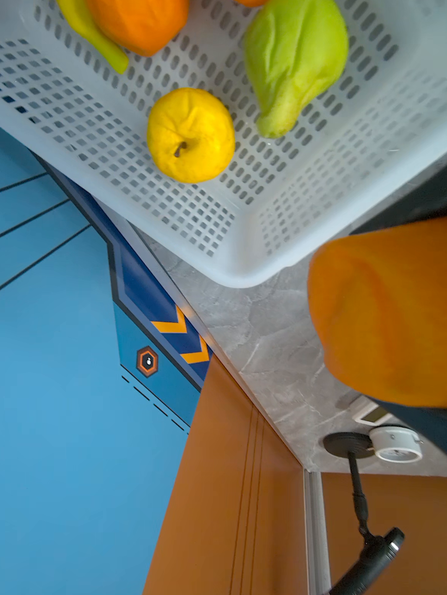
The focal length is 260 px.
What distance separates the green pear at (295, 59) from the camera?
Roughly 186 mm from the viewpoint.
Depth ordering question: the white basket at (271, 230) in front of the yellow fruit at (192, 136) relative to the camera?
nope
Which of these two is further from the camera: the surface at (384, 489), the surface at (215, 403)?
It would be the surface at (384, 489).
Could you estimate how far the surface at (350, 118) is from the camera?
Roughly 250 mm.
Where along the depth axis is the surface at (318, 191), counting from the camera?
Close to 240 mm.
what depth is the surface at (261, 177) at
Close to 294 mm.
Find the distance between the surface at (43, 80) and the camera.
Around 241 mm.
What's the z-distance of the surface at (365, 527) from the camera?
Estimated at 500 mm.
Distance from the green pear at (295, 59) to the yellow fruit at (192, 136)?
Looks like 84 mm.
